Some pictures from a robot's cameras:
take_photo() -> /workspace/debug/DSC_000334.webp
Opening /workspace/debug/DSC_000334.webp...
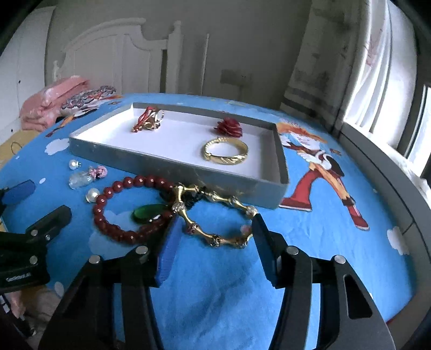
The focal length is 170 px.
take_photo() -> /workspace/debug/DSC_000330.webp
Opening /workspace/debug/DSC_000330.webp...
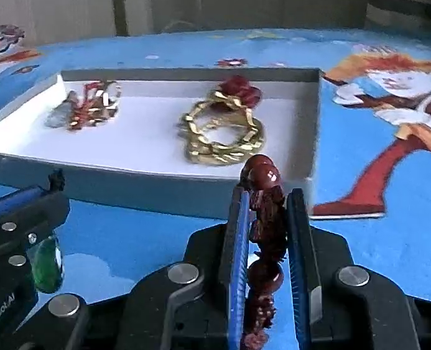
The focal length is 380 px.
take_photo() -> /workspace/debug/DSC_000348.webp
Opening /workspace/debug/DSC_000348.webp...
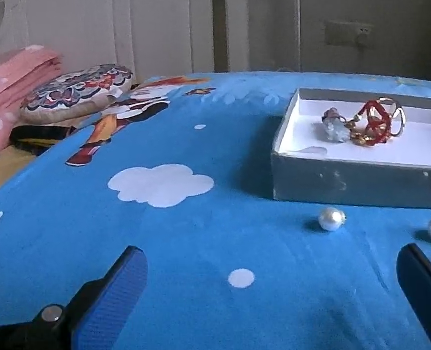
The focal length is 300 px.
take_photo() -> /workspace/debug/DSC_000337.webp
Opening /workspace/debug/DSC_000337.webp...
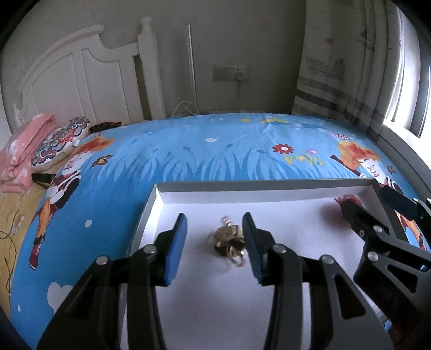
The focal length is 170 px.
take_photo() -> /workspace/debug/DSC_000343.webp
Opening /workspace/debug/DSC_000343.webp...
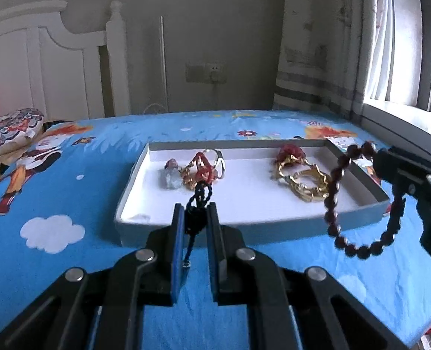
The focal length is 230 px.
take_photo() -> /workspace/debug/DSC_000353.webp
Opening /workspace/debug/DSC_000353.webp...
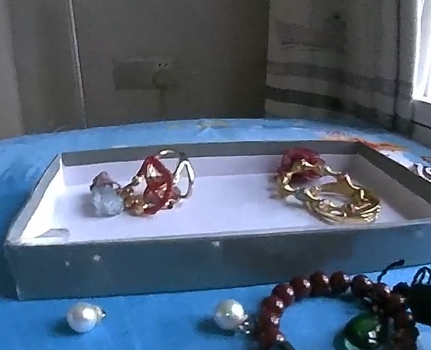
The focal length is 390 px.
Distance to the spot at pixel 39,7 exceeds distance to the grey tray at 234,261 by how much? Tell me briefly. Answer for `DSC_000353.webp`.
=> Something like 70 cm.
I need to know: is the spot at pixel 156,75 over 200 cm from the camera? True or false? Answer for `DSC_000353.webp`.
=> false
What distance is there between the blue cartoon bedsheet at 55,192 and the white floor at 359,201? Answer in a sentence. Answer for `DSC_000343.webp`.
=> My estimate is 41 cm.
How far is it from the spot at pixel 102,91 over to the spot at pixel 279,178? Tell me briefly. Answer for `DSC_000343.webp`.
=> Roughly 93 cm in a straight line.
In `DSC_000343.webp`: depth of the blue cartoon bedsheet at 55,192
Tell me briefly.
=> Roughly 26 cm.
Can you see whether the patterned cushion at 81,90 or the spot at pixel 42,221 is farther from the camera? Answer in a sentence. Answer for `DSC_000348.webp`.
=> The patterned cushion at 81,90 is the farther one.
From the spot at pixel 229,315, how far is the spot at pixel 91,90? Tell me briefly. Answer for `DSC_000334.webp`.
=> Close to 120 cm.
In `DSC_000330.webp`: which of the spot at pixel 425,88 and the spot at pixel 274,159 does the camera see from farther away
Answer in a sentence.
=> My answer is the spot at pixel 425,88.
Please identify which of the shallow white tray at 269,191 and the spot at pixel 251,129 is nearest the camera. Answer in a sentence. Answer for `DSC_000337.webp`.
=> The shallow white tray at 269,191 is closer to the camera.
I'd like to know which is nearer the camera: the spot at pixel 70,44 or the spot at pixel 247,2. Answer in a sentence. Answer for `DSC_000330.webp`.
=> Pretty sure it's the spot at pixel 70,44.
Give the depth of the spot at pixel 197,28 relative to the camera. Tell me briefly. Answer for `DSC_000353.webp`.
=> Looks like 104 cm.
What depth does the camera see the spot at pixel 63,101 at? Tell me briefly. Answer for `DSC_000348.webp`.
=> Roughly 73 cm.
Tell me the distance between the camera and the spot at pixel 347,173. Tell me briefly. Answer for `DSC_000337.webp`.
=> Maybe 22 cm.
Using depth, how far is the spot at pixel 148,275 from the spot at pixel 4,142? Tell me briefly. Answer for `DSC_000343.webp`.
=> Close to 81 cm.
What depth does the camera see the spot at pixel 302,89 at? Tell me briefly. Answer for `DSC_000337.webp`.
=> 53 cm or so.
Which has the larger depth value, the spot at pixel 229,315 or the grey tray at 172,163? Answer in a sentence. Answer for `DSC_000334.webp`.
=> I think the grey tray at 172,163.
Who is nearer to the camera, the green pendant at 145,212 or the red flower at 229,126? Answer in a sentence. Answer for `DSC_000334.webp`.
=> The green pendant is closer.
